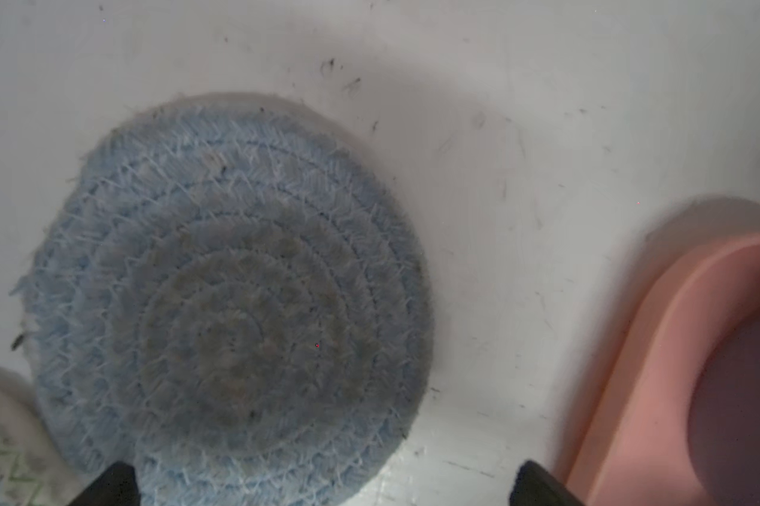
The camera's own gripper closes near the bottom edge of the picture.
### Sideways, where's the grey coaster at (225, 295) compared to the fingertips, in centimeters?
left 2.4 cm

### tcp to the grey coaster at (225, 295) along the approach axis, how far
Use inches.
1.0 in

